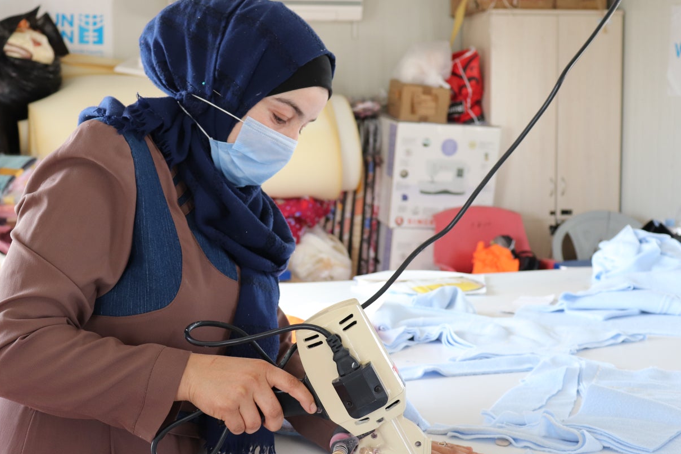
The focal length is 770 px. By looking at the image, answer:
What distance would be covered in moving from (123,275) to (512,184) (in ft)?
13.1

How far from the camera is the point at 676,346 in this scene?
6.32 feet

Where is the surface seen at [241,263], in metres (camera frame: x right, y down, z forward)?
(-0.16, 0.06, 1.22)

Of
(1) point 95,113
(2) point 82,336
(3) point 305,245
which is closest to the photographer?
(2) point 82,336

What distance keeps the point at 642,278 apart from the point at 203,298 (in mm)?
1627

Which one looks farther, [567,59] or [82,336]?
[567,59]

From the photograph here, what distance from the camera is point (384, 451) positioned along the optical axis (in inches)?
39.6

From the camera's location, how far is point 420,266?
4654mm

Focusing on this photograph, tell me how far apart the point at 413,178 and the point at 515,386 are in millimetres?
3025

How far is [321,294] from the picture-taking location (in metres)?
2.41

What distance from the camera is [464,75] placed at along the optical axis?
186 inches

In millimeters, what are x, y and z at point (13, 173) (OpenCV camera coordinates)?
(-1474, -242, 3428)

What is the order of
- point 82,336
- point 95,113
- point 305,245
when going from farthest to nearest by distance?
point 305,245, point 95,113, point 82,336

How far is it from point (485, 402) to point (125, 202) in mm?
859

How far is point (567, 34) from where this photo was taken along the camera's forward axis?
475 centimetres

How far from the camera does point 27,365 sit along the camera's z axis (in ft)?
2.96

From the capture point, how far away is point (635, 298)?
2162mm

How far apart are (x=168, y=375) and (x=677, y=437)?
89 centimetres

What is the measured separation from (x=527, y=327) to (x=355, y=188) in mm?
2754

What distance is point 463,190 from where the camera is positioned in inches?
183

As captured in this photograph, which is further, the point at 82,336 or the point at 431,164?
the point at 431,164

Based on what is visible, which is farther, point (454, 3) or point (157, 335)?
point (454, 3)

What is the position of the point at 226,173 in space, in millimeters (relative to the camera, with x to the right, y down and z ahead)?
(-186, -88, 1259)
